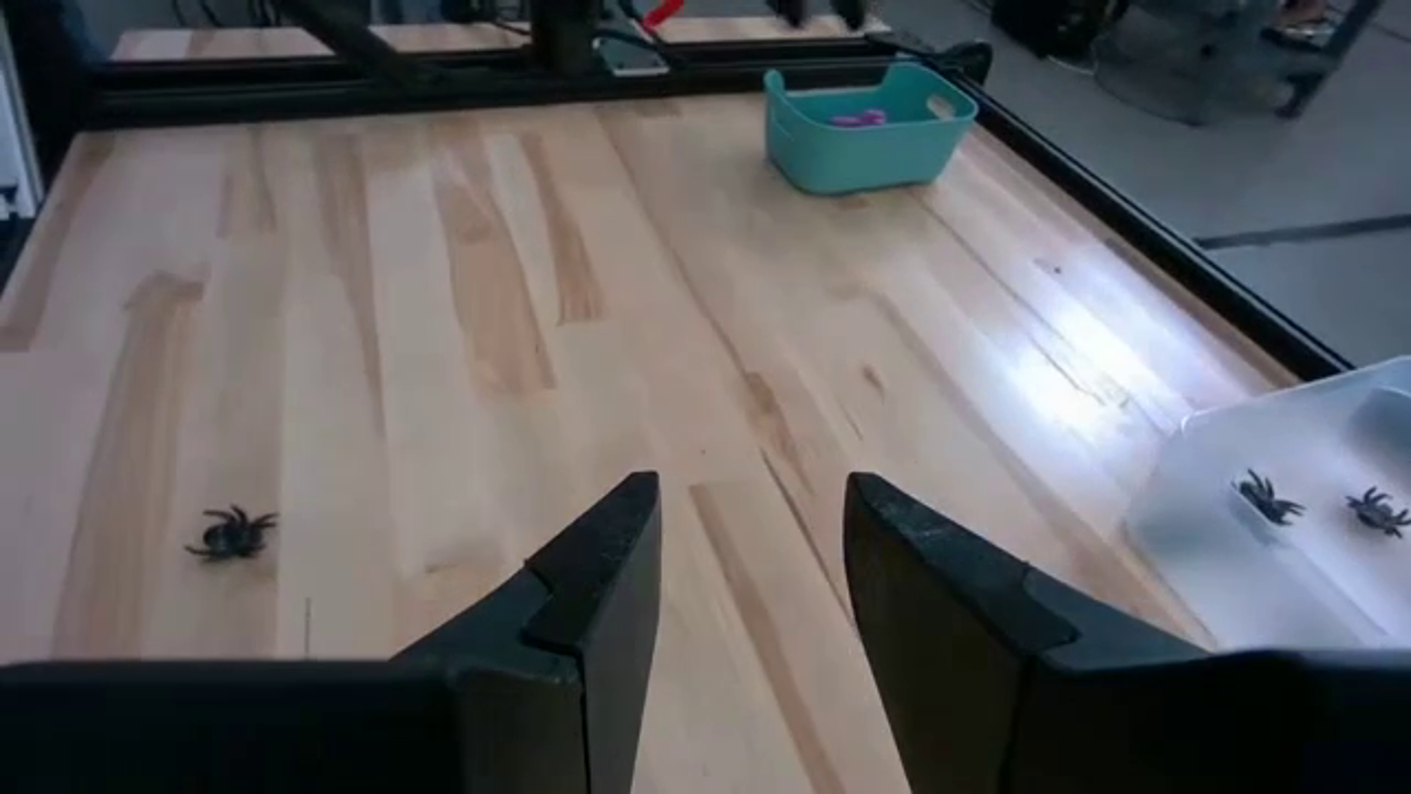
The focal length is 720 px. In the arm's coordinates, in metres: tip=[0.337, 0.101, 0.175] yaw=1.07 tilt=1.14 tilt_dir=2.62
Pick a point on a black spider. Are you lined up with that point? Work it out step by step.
Black spider: at (1374, 510)
Going straight down, the gripper lands: below the picture
Error right in the picture ≈ 0.347 m
Error up in the picture ≈ 0.149 m
Picture right, in the arm's axes = (cos(yaw), sin(yaw)) = (cos(1.07), sin(1.07)) = (0.480, 0.877)
Picture up, in the arm's axes = (-sin(yaw), cos(yaw)) = (-0.877, 0.480)
Move = error right × picture right + error up × picture up = 0.347 × (0.480, 0.877) + 0.149 × (-0.877, 0.480) = (0.036, 0.376) m
New position = tip + move = (0.337, 0.101) + (0.036, 0.376) = (0.373, 0.477) m
Length of the move = √(0.036² + 0.376²) = 0.378 m
Lined up (within 0.02 m)? 0.378 ≥ 0.02, so no
